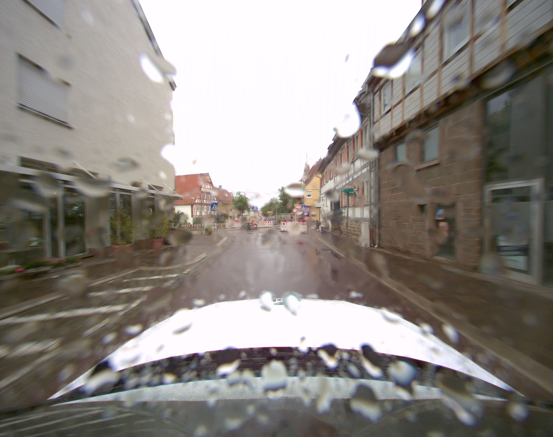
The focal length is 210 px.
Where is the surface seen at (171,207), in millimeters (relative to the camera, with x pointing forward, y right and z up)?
(12501, -6207, 655)

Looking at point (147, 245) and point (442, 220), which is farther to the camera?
point (147, 245)

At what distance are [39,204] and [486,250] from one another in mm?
12012

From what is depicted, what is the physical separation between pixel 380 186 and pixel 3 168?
11658 mm

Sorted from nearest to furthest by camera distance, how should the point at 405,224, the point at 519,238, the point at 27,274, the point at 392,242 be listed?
1. the point at 519,238
2. the point at 27,274
3. the point at 405,224
4. the point at 392,242

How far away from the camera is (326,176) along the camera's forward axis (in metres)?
22.0

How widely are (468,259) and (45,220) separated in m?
12.2

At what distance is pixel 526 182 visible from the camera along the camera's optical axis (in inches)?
170

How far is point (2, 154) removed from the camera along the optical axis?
5029 mm

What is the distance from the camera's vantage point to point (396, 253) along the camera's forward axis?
8.14m

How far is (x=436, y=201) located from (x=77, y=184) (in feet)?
38.0

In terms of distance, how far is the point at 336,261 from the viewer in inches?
284

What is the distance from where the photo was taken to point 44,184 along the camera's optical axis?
6.31 meters

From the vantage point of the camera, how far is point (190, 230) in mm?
35501

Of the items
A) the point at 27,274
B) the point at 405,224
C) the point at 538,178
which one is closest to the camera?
the point at 538,178

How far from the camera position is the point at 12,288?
4.52 m

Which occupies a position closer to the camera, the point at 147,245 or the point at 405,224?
the point at 405,224

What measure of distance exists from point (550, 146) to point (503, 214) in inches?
60.3

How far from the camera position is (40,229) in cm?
660

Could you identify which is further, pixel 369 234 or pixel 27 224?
pixel 369 234

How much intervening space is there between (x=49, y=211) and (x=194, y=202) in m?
38.3

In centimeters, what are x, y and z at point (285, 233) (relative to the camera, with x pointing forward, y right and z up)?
(1997, 88, -141)

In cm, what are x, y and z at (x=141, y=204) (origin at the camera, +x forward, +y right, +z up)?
(1002, -638, 63)
